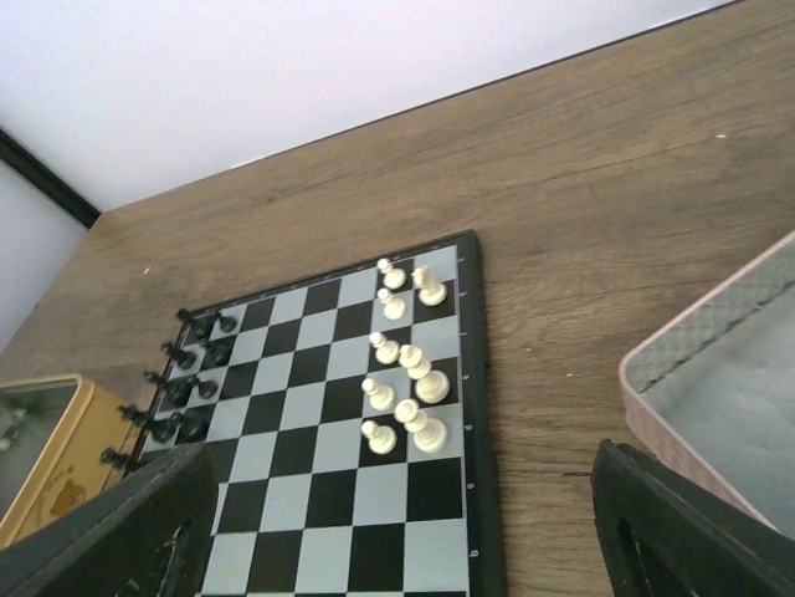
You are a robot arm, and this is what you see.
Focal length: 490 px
- Would the whitish pawn at x=393, y=274 remain out ahead of the end effector after it moves 50 cm forward?
- no
- The gripper needs to line up with the whitish pawn at x=393, y=274; what side-to-side move does that take?
- left by 0.6 cm
- If I'm looking through this camera, how far away is the tan tray at x=708, y=386?
- 24.2 cm
- Does the tan tray at x=708, y=386 lie left or right of the jaws?
- right
- how much do i slide the jaws over and up or down so they're lined up on the board at x=321, y=515
- left by 4.5 cm; down by 15.6 cm
- how far is the board at x=321, y=515 in front of gripper along the direction its pointing
- 12.4 cm
